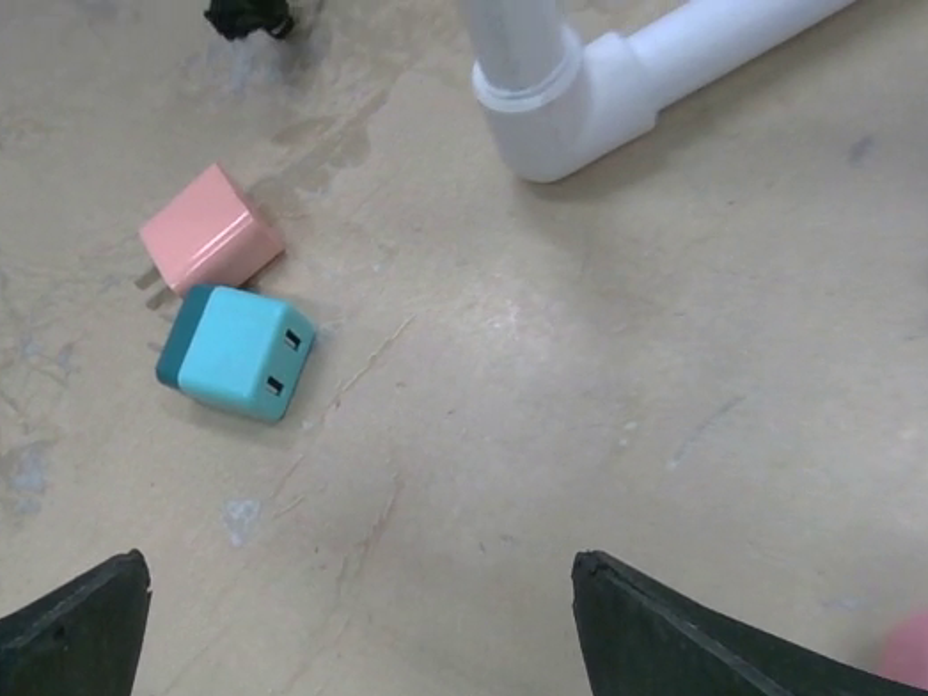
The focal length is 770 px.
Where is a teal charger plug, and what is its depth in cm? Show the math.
Location: (238, 345)
Opposite edges: (173, 325), (299, 374)
Apparent size = √((299 − 173)² + (374 − 325)²) = 135 px
Physical size ≈ 4.9 cm
Distance = focal length × physical size / apparent size = 770 × 4.9 / 135 = 27.9 cm
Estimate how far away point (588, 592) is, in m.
0.139
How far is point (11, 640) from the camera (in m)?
0.098
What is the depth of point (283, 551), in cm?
26.8
